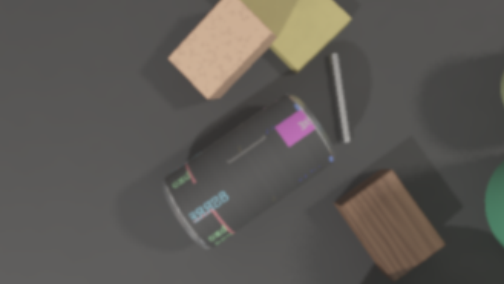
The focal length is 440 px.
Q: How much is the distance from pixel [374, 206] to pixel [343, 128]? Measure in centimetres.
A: approx. 7 cm
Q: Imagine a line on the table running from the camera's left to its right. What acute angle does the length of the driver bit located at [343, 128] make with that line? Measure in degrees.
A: approx. 83 deg
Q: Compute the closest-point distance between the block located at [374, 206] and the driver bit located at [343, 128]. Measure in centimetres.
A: approx. 3 cm
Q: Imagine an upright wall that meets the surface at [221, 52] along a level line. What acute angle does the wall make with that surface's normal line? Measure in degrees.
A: approx. 14 deg
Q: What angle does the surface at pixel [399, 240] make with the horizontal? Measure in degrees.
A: approx. 0 deg
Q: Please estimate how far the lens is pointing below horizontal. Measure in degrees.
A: approx. 87 deg
